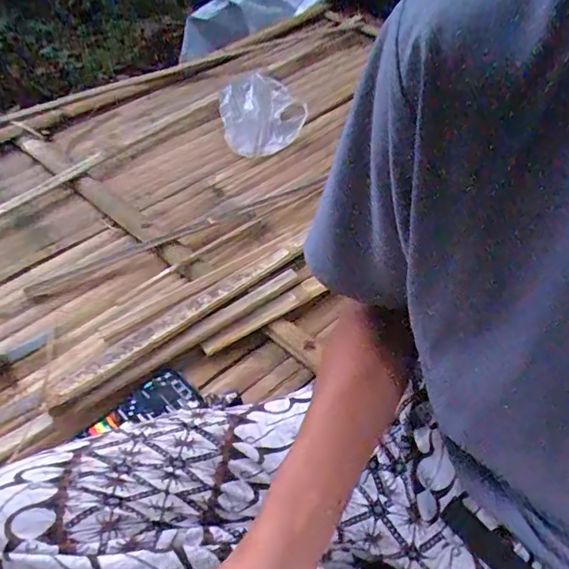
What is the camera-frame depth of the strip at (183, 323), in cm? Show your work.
Edge pixels: (54, 392), (300, 252)
Actual span across the line of sight ≈ 39.4 cm
Apparent span = √((300 - 54)² + (392 - 252)²) = 283 px
Focal length ≈ 500 px
Depth = focal length × actual span / apparent span = 500 × 39.4 / 283 = 69.6 cm
